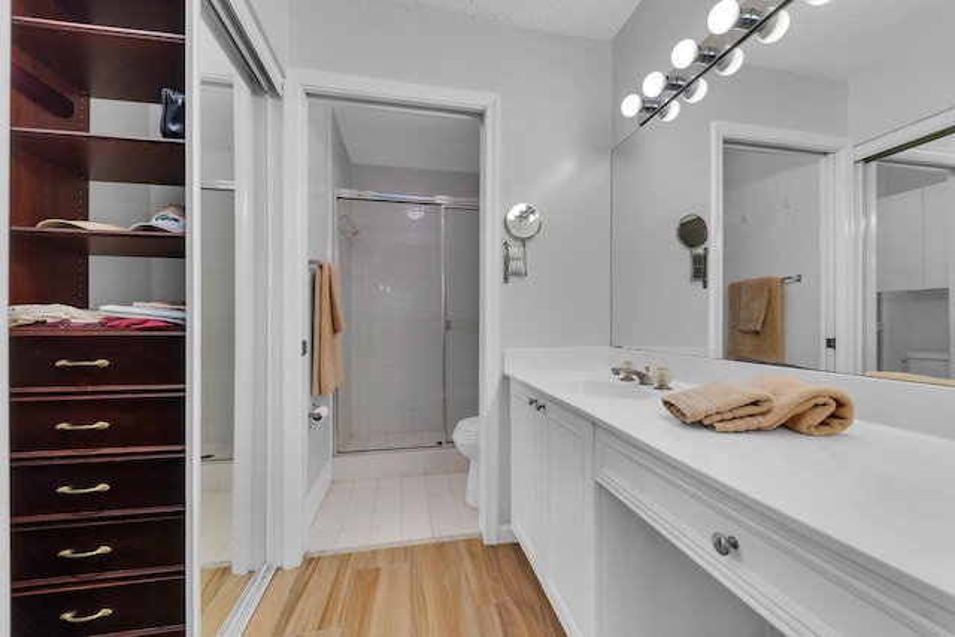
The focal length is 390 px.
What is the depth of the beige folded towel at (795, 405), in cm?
80.9
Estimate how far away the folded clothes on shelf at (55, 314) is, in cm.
74.5
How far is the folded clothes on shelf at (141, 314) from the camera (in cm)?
89.1
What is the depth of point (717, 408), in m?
0.83
